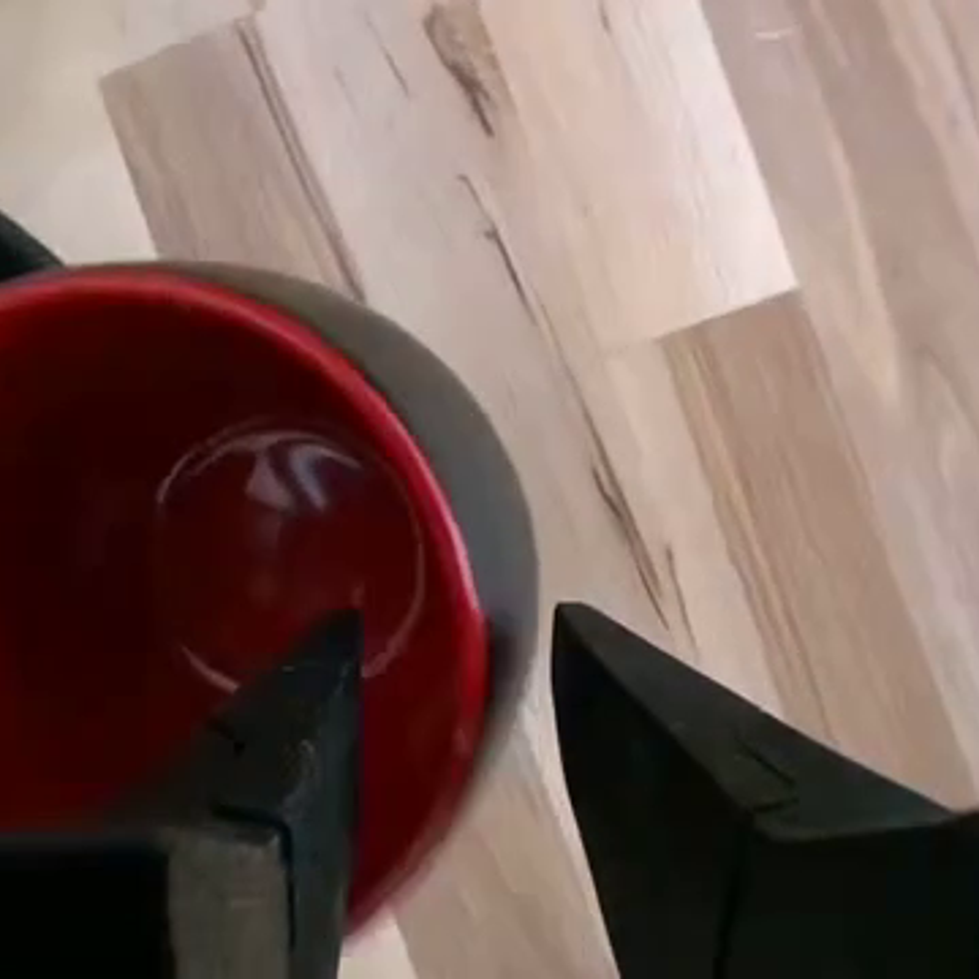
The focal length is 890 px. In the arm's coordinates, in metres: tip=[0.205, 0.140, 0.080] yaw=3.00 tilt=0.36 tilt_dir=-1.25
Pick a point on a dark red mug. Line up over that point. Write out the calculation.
Dark red mug: pixel (197, 463)
Going straight down, the gripper lands at: (497, 561)
Error right in the image ≈ -0.053 m
Error up in the image ≈ 0.022 m
Image right, in the arm's axes = (cos(yaw), sin(yaw)) = (cos(3.00), sin(3.00)) = (-0.990, 0.141)
Image up, in the arm's axes = (-sin(yaw), cos(yaw)) = (-0.141, -0.990)
Move = error right · image right + error up · image up = -0.053 · (-0.990, 0.141) + 0.022 · (-0.141, -0.990) = (0.049, -0.029) m
Target = tip + move = (0.205, 0.140) + (0.049, -0.029) = (0.254, 0.111) m
Length of the move = √(0.049² + (-0.029)²) = 0.057 m
Lined up before the move (within 0.02 m)? 0.057 ≥ 0.02, so no
